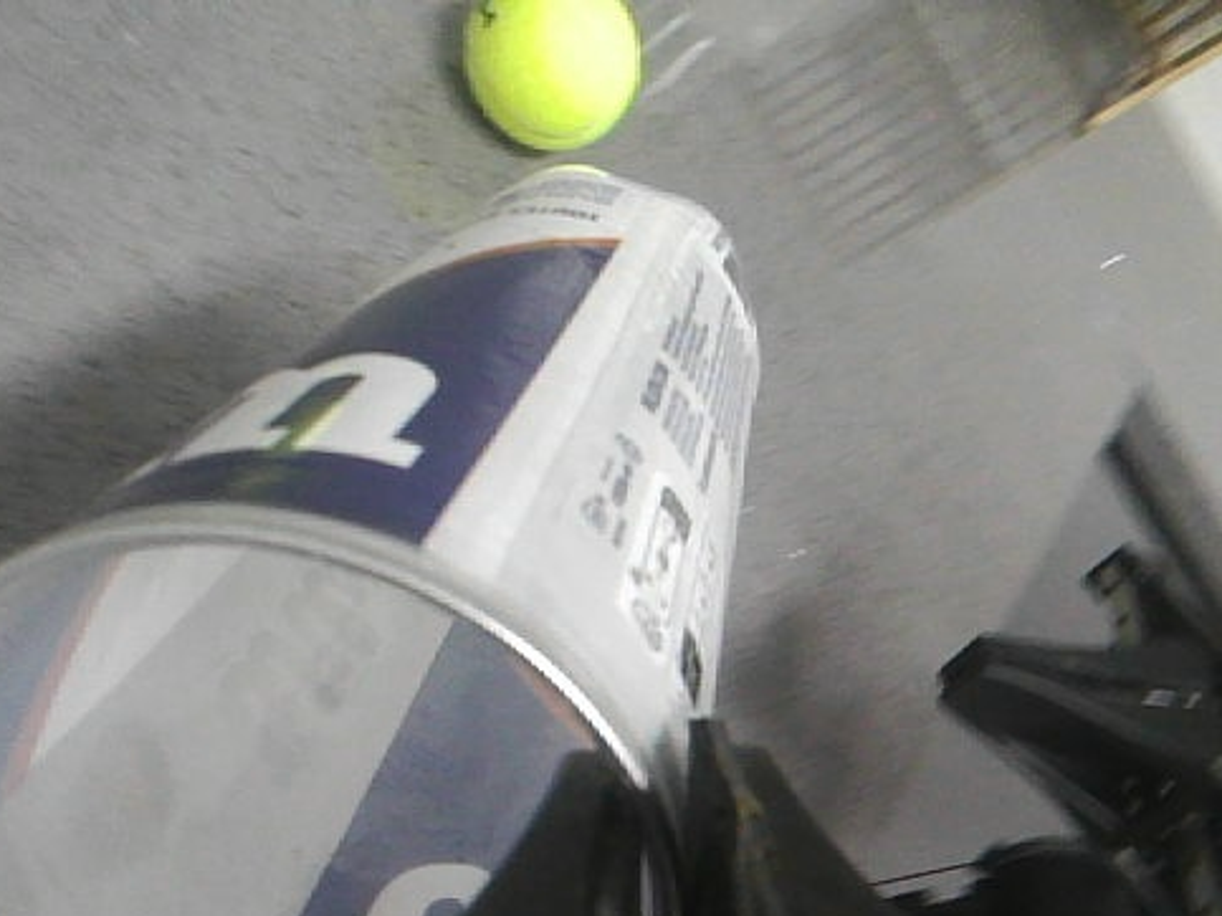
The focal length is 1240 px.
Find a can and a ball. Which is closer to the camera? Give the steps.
Can: at (218, 747), depth ~ 16.5 cm
Ball: at (550, 64), depth ~ 46.2 cm
Compare the depths: 16.5 < 46.2
Closer: can
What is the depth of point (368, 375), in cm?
13.7
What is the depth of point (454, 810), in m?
0.17
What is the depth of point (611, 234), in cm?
18.7
